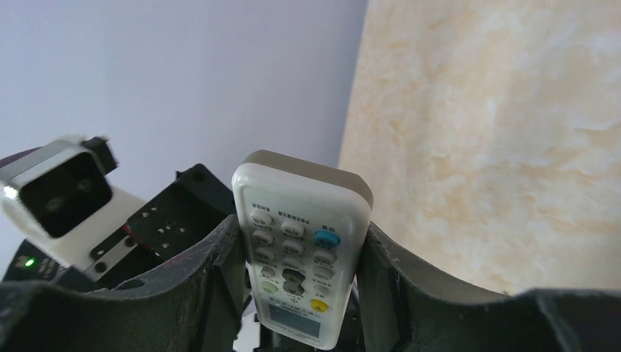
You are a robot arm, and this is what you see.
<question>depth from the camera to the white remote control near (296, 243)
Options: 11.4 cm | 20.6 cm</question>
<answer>11.4 cm</answer>
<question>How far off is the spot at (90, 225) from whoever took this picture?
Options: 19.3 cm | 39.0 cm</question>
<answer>19.3 cm</answer>
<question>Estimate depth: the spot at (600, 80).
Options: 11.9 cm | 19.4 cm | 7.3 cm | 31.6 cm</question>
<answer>19.4 cm</answer>
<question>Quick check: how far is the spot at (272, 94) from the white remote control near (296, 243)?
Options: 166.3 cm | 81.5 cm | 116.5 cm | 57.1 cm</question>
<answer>57.1 cm</answer>
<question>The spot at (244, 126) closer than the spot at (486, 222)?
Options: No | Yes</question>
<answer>No</answer>
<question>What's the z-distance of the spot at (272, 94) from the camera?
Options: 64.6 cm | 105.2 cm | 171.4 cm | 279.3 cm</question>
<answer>64.6 cm</answer>
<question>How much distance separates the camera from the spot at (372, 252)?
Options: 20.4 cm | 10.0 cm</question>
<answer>10.0 cm</answer>
